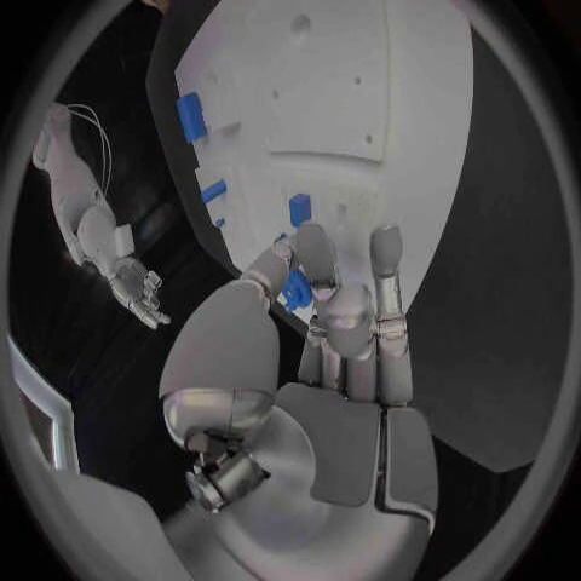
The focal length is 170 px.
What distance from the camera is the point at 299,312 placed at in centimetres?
29.6

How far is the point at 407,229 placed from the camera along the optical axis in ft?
0.326

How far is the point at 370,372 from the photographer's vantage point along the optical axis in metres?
0.073

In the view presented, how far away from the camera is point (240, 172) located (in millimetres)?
190

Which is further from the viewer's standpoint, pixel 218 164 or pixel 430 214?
pixel 218 164

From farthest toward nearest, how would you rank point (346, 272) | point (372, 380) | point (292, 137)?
point (346, 272) > point (292, 137) > point (372, 380)

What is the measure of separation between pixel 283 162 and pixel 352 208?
7.9 centimetres

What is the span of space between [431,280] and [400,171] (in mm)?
75

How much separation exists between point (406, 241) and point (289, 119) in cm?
12.0

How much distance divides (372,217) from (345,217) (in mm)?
22

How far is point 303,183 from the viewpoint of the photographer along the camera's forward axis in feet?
0.432

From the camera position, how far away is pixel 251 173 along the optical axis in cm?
17.8

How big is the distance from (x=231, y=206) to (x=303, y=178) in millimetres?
152

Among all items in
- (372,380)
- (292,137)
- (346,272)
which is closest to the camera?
(372,380)

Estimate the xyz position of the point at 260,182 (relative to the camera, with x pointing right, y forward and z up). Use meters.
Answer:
(-0.039, 0.175, 0.105)

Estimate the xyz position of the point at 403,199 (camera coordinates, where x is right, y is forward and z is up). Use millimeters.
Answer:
(76, 90, 51)

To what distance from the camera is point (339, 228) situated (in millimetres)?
133

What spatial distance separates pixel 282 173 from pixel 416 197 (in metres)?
0.118

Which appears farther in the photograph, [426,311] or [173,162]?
[173,162]

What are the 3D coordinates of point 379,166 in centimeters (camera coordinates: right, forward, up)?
(5.9, 9.0, 6.9)

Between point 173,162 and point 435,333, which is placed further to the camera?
point 173,162

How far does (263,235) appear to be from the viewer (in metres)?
0.238

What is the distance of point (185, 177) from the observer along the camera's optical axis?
37.6 cm
